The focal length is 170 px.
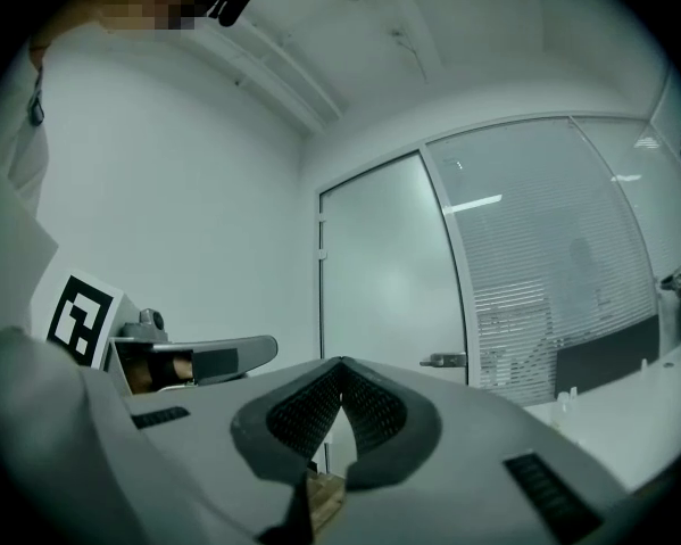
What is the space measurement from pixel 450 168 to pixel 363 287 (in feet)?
3.120

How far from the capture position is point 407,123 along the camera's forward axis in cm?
109.5

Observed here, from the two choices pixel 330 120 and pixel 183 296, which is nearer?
pixel 183 296

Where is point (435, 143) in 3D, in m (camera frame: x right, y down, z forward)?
(0.667, -0.903, 0.942)

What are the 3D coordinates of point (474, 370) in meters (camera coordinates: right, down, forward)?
(0.641, 0.471, 0.631)

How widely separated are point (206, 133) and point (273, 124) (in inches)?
34.41

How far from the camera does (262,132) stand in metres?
1.354

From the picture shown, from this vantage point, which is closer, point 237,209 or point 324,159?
point 237,209

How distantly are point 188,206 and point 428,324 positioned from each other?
5.138 ft

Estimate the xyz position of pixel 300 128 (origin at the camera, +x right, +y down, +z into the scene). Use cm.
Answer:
(-51.4, -184.3, 178.2)

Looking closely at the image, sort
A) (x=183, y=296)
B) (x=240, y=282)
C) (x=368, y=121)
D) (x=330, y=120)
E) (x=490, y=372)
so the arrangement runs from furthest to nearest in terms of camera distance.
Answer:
(x=330, y=120) > (x=368, y=121) > (x=240, y=282) > (x=183, y=296) > (x=490, y=372)

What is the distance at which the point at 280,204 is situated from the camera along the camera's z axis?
4.792ft

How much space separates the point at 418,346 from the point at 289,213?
149.3cm

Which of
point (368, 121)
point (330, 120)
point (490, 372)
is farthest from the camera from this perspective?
point (330, 120)

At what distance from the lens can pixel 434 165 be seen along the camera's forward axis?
3.048 feet

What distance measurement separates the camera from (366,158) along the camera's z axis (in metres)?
1.261

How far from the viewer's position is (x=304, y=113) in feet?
4.677

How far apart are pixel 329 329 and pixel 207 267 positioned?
89.4 centimetres

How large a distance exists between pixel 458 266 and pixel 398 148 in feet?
3.256

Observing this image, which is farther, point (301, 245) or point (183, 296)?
point (301, 245)

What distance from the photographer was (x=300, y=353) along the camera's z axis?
1230 millimetres

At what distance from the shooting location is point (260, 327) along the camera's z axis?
44.34 inches

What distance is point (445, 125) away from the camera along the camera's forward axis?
91.0 centimetres
